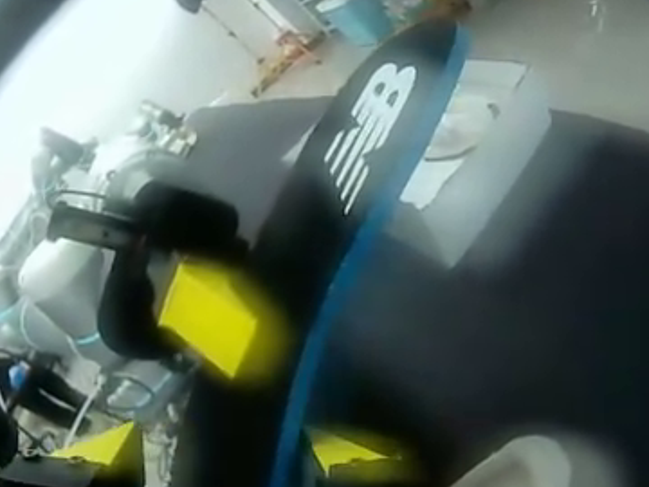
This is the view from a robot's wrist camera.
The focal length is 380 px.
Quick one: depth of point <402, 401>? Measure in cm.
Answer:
37.4 cm
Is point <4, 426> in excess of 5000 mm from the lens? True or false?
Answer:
False
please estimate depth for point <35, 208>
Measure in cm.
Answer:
130.1 cm
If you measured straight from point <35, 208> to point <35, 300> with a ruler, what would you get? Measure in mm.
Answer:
1424 mm
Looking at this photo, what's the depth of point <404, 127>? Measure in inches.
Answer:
3.8 in
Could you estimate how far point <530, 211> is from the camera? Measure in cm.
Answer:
42.0 cm
